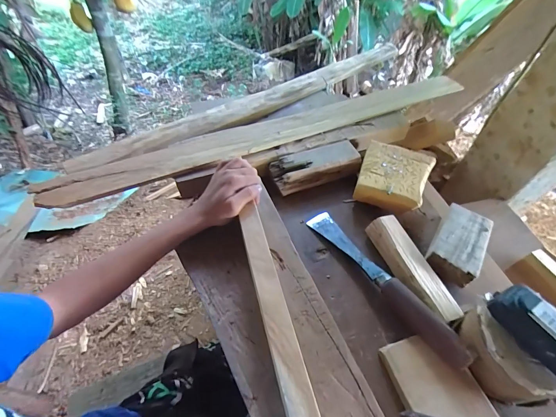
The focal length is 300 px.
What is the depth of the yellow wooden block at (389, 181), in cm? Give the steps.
Edge pixels: (361, 166), (424, 187)
Actual size ≈ 11.5 cm
Size in pixels = sqrt((424 - 361)^2 + (187 - 166)^2) = 66 px
Distance from the camera = focal length * actual size / size in pixels = 300 * 11.5 / 66 = 52.3 cm
